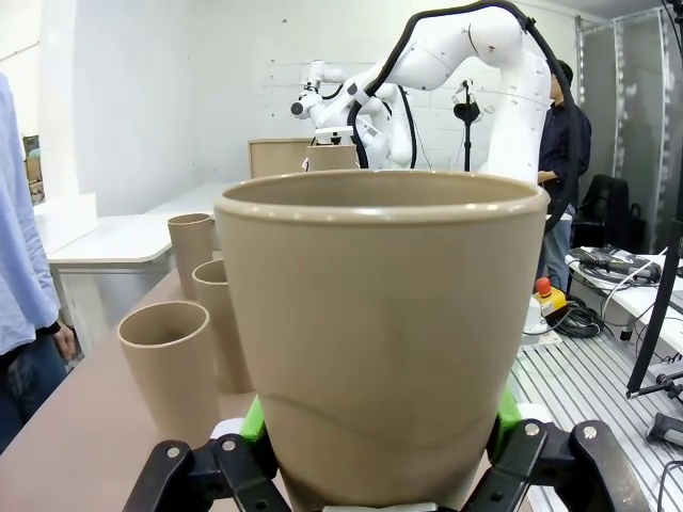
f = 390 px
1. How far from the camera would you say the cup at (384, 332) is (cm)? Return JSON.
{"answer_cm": 6.5}
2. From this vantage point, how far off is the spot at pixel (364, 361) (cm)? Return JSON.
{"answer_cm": 6.8}
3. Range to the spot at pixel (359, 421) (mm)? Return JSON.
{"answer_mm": 75}
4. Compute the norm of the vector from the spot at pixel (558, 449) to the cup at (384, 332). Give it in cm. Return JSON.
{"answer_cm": 6.6}
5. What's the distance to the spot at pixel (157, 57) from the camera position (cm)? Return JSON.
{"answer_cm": 225.3}
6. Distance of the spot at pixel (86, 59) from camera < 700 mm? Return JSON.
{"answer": false}
